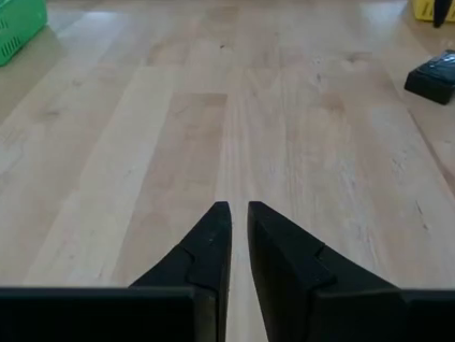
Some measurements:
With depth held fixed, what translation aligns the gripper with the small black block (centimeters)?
Go 17.9 centimeters right and 2.0 centimeters up.
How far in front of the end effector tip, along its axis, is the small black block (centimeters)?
About 17.6 centimeters along the axis.
